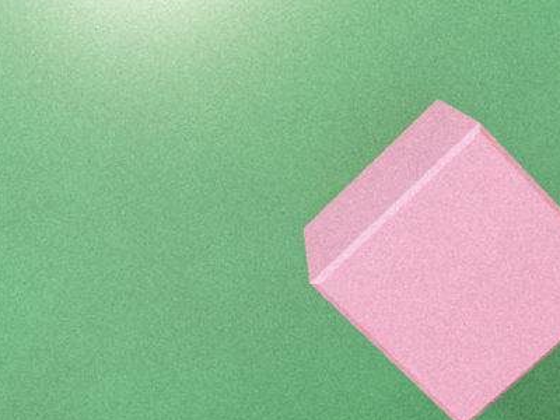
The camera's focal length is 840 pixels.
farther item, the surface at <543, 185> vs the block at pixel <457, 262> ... the surface at <543, 185>
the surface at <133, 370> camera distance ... 0.27 meters
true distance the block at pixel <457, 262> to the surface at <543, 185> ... 0.07 meters
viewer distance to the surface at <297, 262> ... 0.26 meters
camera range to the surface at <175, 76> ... 0.25 meters
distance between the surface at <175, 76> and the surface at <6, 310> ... 0.09 meters
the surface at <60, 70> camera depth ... 0.25 meters
